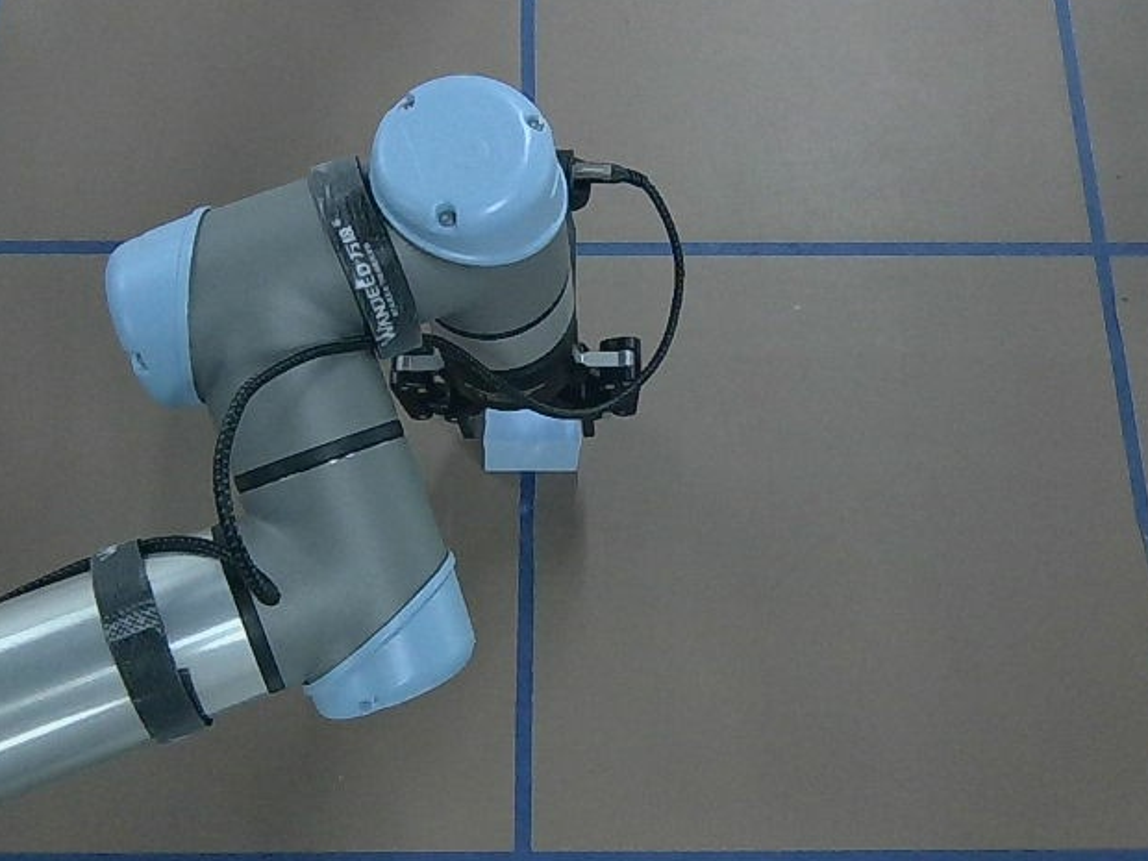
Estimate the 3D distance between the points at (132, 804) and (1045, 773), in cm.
54.6
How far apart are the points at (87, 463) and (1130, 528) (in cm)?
67.3
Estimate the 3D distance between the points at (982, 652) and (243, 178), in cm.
59.1
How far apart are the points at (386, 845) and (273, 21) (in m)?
0.59
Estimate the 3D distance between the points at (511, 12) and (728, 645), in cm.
49.6
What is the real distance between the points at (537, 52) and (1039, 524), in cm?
48.6
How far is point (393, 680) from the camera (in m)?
0.53
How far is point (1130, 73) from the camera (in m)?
0.95
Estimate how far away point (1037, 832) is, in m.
0.77
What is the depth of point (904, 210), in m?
0.91
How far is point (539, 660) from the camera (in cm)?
79.7
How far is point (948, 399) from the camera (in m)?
0.86
